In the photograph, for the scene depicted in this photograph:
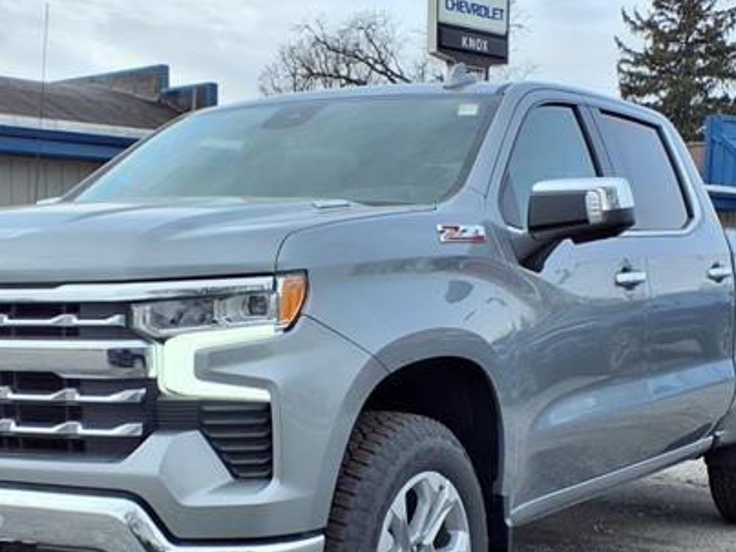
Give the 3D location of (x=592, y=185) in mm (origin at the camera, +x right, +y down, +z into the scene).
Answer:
(697, -280, 3988)

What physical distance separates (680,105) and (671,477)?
54.7 meters

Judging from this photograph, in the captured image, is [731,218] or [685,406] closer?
[685,406]

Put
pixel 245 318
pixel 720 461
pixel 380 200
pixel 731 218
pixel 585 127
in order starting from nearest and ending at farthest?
pixel 245 318
pixel 380 200
pixel 585 127
pixel 720 461
pixel 731 218

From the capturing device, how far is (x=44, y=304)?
3.03 metres

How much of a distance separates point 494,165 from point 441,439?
1.09 meters

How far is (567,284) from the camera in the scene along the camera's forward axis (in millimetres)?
4289

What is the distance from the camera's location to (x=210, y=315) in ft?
9.91

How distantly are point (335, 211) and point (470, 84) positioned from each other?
53.9 inches

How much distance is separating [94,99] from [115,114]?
1.48 metres

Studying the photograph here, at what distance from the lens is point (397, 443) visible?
3356 millimetres

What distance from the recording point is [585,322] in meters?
4.38

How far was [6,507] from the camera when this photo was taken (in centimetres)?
296

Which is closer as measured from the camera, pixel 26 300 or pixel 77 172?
pixel 26 300

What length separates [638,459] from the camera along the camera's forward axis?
494 centimetres

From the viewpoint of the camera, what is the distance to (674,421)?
5.09 meters

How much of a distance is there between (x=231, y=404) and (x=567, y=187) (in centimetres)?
149

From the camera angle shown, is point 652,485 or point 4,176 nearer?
point 652,485

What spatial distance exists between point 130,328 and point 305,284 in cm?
45

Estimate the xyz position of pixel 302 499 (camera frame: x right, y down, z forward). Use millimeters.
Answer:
(-158, 537, 3013)

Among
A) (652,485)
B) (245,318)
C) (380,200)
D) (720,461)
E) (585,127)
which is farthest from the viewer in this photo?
(652,485)

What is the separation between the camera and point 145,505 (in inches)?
114

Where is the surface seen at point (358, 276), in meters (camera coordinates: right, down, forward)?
(-0.02, 0.00, 3.31)
